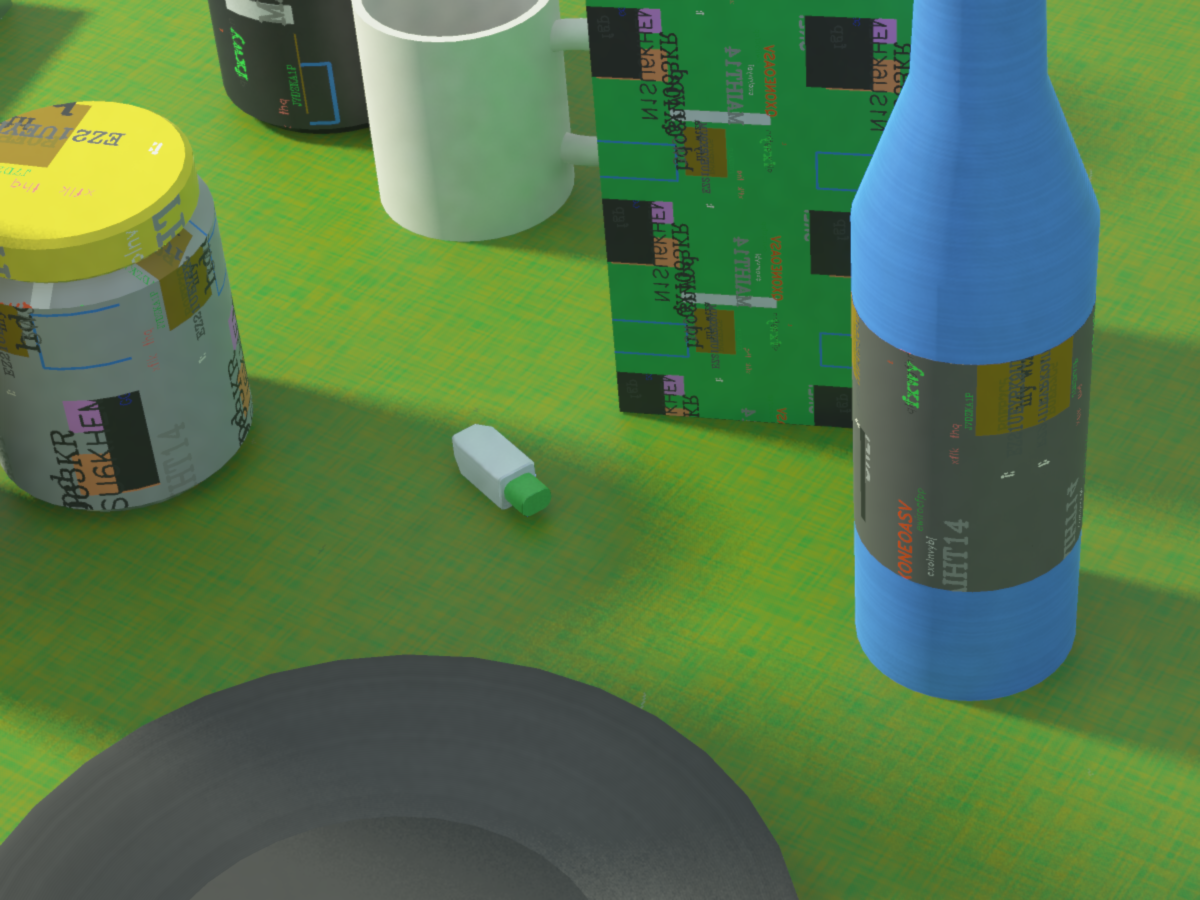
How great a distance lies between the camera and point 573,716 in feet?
2.363

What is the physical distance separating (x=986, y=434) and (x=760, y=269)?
13.4 centimetres

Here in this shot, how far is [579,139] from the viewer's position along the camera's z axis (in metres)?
0.910

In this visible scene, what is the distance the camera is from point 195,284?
2.569 feet

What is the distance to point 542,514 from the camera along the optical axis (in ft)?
2.641

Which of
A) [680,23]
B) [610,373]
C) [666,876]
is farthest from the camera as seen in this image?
[610,373]

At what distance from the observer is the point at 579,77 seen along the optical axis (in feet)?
3.219

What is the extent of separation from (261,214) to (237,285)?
1.55 inches

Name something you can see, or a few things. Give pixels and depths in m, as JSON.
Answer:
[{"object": "plug", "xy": [499, 470], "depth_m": 0.802}]

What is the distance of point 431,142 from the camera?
887 mm

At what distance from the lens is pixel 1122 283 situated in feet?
2.852

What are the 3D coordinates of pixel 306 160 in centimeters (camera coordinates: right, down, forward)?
(-10.1, -10.0, 95.3)

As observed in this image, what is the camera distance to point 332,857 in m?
0.704

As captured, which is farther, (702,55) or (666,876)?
(702,55)

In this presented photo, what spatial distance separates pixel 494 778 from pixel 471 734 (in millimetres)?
15

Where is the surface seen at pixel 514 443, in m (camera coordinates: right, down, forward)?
(-0.026, -0.002, 0.830)

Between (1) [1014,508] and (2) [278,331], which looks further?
(2) [278,331]

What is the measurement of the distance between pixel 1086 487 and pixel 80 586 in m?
0.291
